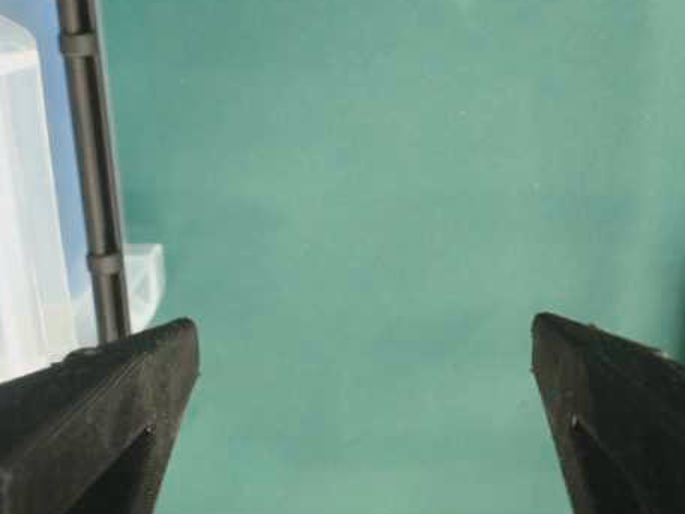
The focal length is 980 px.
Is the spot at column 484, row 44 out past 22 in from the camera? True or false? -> false
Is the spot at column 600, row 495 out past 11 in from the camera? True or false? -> false
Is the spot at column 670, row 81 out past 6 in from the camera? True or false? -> true
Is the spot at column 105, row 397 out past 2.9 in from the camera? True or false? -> true
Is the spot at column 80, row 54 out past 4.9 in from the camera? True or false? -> true
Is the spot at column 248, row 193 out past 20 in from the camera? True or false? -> false
